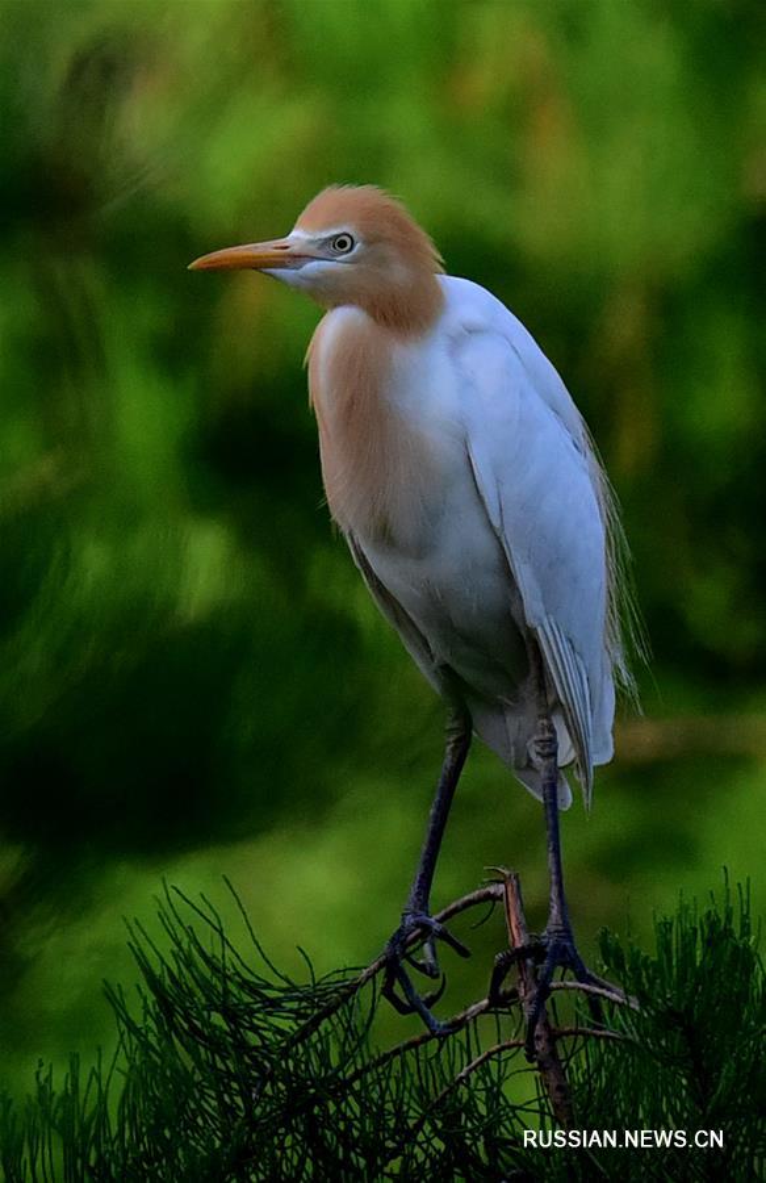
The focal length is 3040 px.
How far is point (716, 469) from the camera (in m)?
1.833
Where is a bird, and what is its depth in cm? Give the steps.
Pixel: (459, 526)
Endpoints: (367, 184), (584, 979)
Size in the image = √((584 - 367)² + (979 - 184)²) = 824 px
Real size ≈ 39.0 cm
Depth = focal length × real size / size in the image = 3040 × 39.0 / 824 = 143.9 cm
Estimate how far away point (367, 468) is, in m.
1.437
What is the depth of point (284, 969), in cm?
172.5
